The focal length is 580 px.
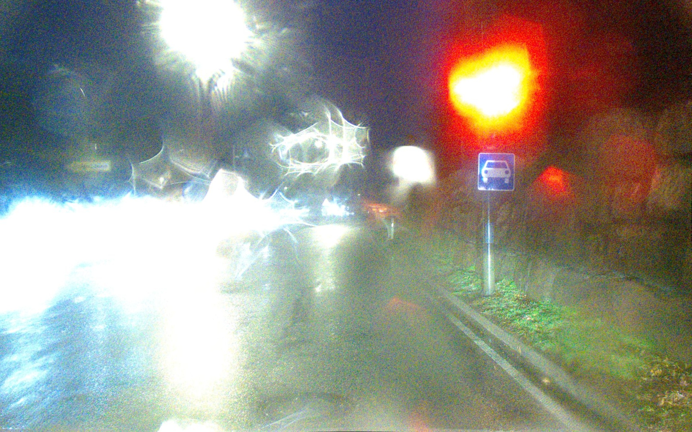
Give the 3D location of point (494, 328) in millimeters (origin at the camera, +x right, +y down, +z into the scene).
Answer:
(1913, 1474, 7782)

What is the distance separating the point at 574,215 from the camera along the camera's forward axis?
7.84 meters

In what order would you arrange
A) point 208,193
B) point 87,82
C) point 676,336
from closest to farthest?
point 676,336, point 87,82, point 208,193

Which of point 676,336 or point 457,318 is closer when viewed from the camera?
point 676,336

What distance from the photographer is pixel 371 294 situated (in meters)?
11.1

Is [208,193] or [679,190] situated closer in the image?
[679,190]

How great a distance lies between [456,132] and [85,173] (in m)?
13.5

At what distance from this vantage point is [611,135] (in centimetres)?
688

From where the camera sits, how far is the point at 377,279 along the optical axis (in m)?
13.4

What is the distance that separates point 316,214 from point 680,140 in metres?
65.6

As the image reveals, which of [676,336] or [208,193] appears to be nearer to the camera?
[676,336]

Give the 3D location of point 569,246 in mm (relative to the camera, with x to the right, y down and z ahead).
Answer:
(2940, 444, 7861)

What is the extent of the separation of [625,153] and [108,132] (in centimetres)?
1650

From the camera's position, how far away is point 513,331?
7140 mm

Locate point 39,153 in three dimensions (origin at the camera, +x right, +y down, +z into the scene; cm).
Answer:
(-971, -174, 1812)

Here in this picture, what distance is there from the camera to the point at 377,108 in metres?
24.3

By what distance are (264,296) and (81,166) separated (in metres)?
11.4

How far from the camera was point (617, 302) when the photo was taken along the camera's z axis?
250 inches

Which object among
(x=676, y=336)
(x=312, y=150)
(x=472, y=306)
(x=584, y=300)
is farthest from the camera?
(x=312, y=150)

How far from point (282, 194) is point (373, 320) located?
62.7 metres

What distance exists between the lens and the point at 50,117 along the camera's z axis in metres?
18.1

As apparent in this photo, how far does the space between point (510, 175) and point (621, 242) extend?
11.4 feet

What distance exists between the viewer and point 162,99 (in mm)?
19021
